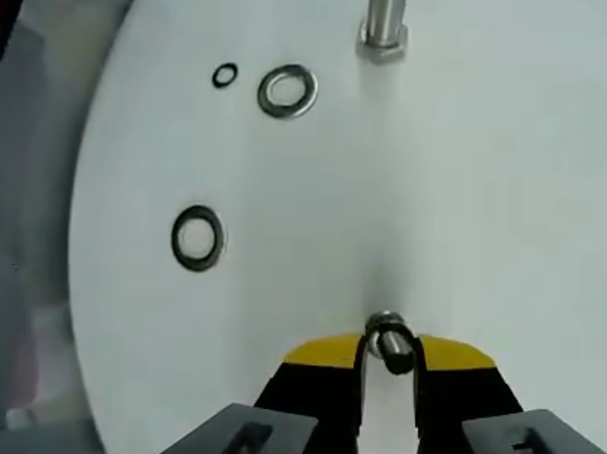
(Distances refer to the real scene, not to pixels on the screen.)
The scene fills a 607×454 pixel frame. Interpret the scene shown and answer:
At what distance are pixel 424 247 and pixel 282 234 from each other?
72 millimetres

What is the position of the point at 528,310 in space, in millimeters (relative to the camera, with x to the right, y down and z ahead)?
(118, 49, 137)

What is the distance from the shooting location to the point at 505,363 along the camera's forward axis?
136mm

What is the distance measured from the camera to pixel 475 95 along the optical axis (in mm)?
155

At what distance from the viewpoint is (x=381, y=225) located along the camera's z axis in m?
0.156

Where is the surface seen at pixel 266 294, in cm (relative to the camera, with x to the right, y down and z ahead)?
(-2.0, 3.5, 16.1)

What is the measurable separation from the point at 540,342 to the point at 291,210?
0.157 m

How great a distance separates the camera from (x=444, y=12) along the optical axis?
0.164 meters

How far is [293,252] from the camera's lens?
0.162 metres

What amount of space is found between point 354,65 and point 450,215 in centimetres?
10.3

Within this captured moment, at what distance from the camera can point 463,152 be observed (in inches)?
6.01

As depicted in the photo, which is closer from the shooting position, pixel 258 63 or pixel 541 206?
pixel 541 206

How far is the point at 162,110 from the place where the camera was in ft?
0.612

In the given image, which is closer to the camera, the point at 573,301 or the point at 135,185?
the point at 573,301

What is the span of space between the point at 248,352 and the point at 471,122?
0.581 ft

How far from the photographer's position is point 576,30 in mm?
146

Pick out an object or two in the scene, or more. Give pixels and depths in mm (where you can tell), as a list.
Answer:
- small bolt [384, 331]
- large bolt [387, 3]: 125 mm
- small washer [224, 74]: 182 mm
